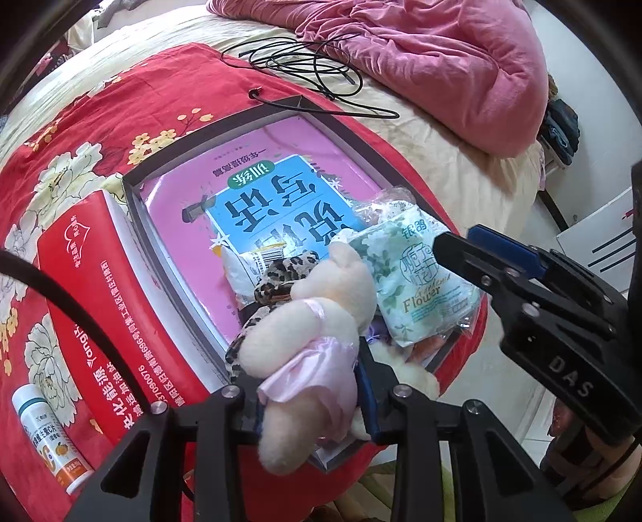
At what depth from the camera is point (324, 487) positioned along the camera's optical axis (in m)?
0.156

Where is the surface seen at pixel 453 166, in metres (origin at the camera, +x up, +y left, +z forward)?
(0.175, -0.207, 0.308)

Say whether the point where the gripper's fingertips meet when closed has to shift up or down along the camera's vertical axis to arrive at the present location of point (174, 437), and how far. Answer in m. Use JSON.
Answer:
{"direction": "down", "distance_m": 0.018}

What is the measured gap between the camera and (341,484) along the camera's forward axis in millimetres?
164

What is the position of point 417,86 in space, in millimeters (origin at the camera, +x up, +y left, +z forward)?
(332, -169, 297)

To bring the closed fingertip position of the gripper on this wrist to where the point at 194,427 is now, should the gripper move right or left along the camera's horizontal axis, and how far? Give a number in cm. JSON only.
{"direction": "left", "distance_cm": 4.2}

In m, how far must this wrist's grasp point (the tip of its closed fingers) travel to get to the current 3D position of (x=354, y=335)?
0.041

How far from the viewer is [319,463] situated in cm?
13.6

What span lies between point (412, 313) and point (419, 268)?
27 mm

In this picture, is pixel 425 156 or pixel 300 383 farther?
pixel 425 156

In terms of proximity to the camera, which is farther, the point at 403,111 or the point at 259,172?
the point at 403,111

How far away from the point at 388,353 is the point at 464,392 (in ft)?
2.788

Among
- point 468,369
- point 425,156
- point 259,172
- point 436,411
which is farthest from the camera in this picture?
point 468,369

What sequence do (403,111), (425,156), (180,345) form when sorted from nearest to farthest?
(180,345) < (425,156) < (403,111)

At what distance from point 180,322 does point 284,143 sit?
8.43 inches

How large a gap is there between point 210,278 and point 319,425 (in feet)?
0.495

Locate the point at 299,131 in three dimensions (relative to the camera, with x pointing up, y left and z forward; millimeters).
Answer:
(176, 22, 252)

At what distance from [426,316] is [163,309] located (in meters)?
0.151

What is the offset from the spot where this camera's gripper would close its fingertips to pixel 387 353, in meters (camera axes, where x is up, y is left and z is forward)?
(-0.014, -0.046, 0.024)

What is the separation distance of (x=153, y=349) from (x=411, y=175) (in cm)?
28.8

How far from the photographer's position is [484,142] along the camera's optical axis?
1.011ft

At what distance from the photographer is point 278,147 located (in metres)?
0.239

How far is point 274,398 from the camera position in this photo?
0.233 feet

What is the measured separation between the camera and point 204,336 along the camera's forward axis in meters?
0.158

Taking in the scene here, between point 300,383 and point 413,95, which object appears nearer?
point 300,383

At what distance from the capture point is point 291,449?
6.8 centimetres

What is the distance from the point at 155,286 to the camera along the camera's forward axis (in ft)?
0.407
